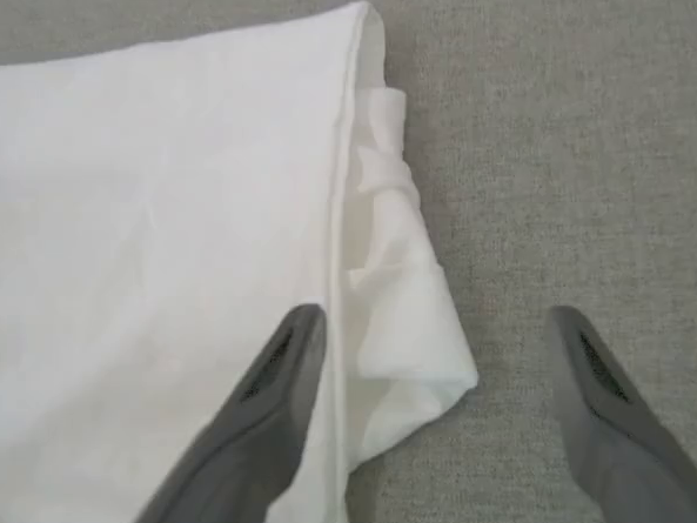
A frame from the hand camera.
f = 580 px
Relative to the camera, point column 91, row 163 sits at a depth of 225 mm.
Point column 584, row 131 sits 178 mm from the camera.
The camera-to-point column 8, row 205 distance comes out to 229 mm.
